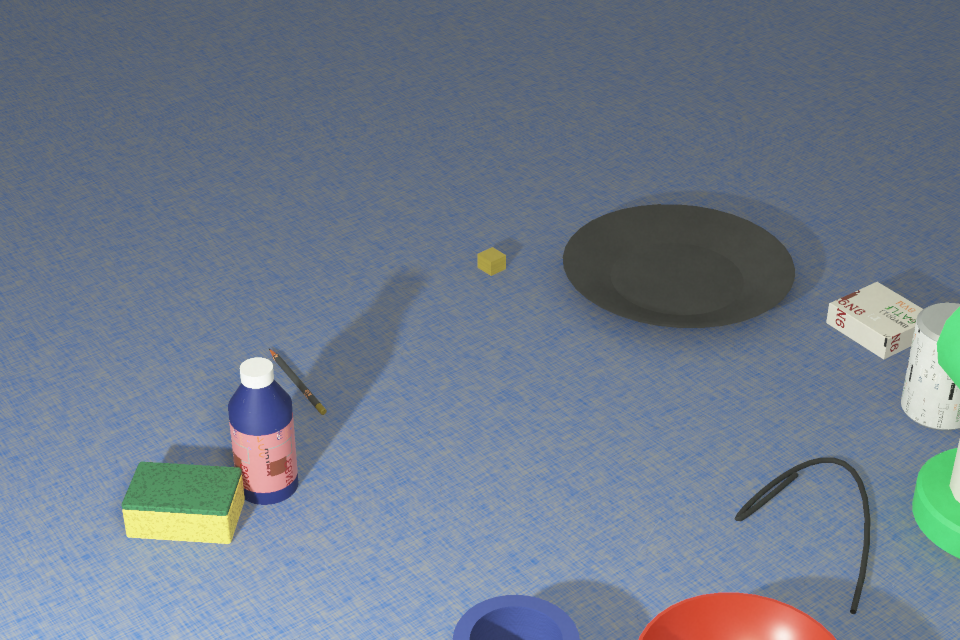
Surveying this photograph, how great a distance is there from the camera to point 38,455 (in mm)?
1565

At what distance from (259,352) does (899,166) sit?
2.874 feet

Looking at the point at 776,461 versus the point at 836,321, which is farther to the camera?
the point at 836,321

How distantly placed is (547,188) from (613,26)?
50.4 centimetres

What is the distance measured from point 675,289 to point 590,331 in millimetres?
127

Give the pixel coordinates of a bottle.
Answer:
(263, 435)

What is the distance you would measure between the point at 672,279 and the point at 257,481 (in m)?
0.57

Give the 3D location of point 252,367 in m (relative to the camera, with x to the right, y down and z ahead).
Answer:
(-0.206, 0.043, 1.450)

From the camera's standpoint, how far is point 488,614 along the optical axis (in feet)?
4.34

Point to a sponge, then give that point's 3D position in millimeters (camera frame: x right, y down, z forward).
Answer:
(183, 502), at (-268, 165, 1446)

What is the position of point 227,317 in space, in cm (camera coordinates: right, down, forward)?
(-27.9, -0.3, 176.3)

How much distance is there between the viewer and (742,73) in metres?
2.27

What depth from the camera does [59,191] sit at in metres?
1.99

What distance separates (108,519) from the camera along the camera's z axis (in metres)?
1.49

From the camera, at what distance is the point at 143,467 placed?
148.7 centimetres

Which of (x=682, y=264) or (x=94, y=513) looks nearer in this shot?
(x=94, y=513)

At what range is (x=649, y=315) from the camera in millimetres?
1750

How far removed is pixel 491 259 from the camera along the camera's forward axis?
71.92 inches

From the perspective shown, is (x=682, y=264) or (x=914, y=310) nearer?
(x=914, y=310)
